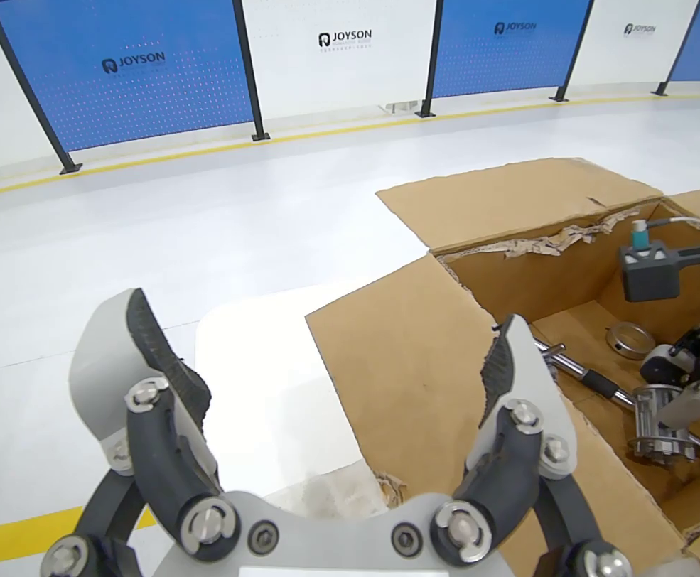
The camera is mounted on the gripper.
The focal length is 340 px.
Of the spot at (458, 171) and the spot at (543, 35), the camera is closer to the spot at (458, 171).
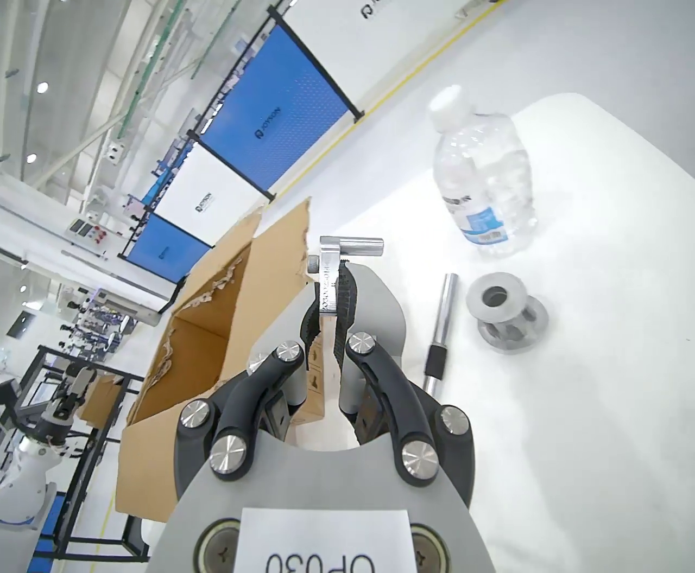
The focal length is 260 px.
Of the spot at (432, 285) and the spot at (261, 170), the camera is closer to the spot at (432, 285).
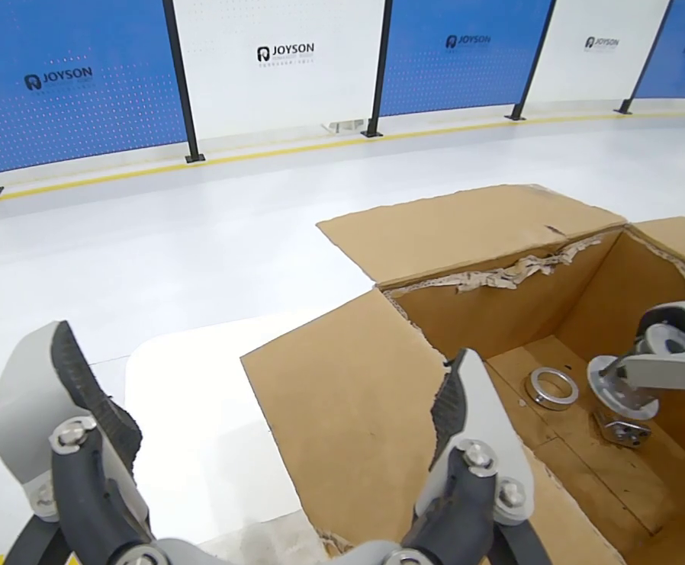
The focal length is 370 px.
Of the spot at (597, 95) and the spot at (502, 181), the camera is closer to the spot at (502, 181).
